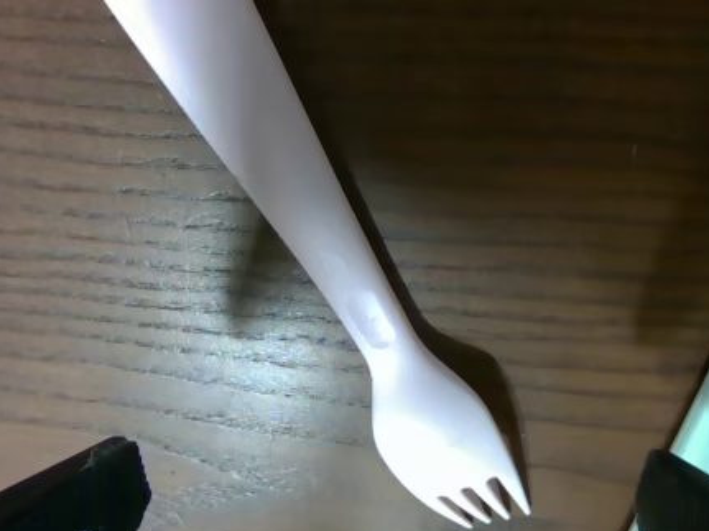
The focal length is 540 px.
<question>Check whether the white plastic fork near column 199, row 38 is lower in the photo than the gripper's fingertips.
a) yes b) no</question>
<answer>b)</answer>
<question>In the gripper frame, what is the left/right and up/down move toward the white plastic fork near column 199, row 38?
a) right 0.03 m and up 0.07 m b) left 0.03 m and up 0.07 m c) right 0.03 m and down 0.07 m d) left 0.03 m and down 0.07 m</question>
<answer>b)</answer>
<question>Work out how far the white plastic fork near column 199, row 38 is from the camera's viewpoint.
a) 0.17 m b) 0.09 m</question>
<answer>b)</answer>
